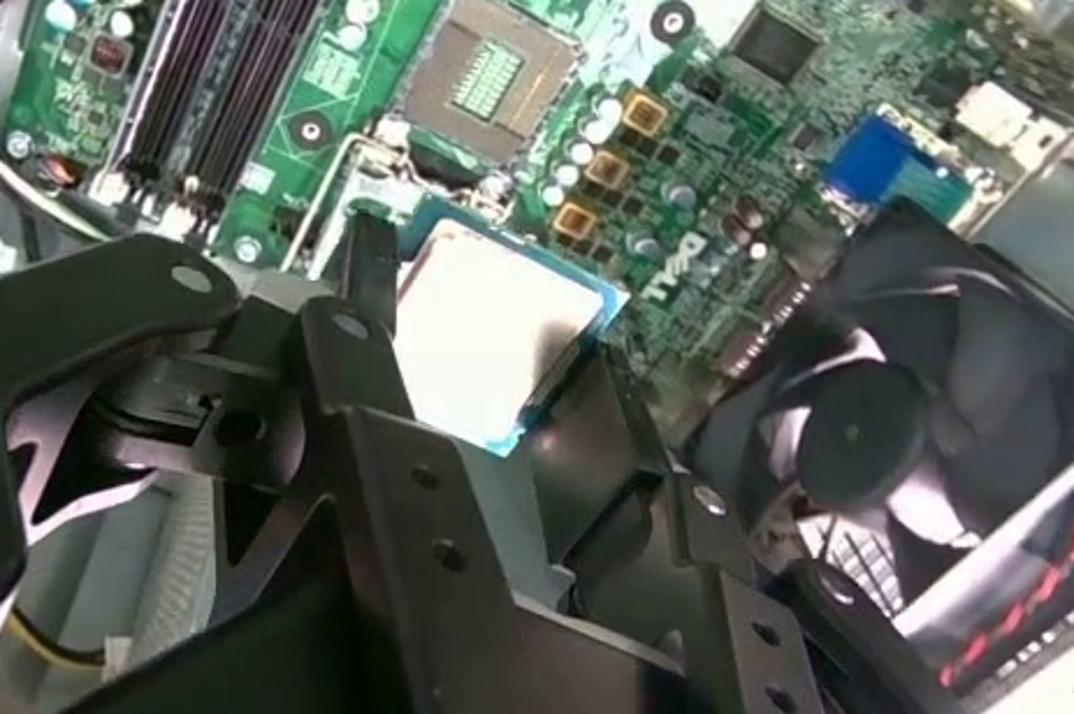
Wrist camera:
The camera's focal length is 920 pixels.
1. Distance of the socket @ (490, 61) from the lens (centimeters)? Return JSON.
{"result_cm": 25.5}
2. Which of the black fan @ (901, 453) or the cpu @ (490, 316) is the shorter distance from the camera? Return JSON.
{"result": "cpu"}
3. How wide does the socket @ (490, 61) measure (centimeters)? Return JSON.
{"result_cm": 3.9}
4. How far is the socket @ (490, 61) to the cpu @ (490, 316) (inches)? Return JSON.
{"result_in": 5.3}
